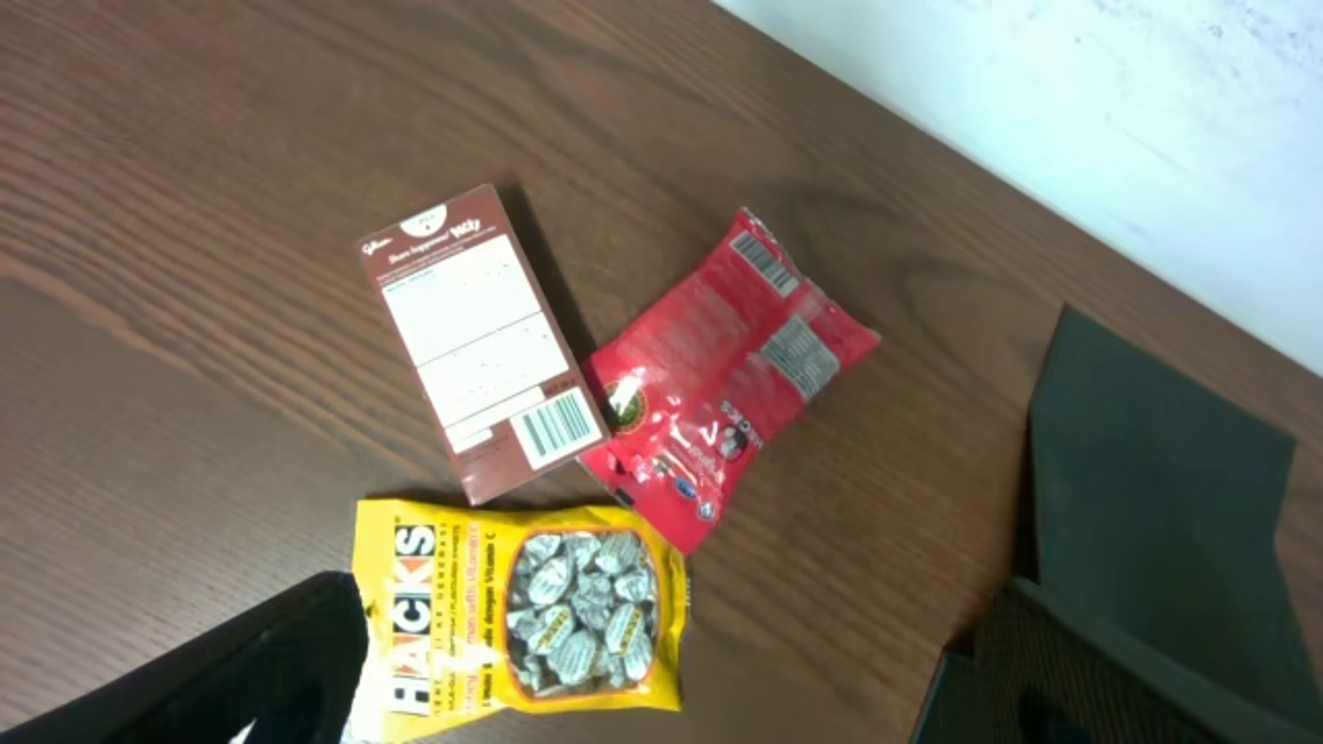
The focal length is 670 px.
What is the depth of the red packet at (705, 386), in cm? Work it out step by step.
Physical span: about 16.0 cm
Endpoints: (608, 488), (808, 281)
Span in pixels = sqrt((808 - 608)^2 + (488 - 281)^2) = 288 px
Depth = focal length * physical span / span in pixels = 670 * 16.0 / 288 = 37.2 cm
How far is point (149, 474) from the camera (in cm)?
32.7
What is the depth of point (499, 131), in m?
0.390
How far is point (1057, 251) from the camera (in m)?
0.456
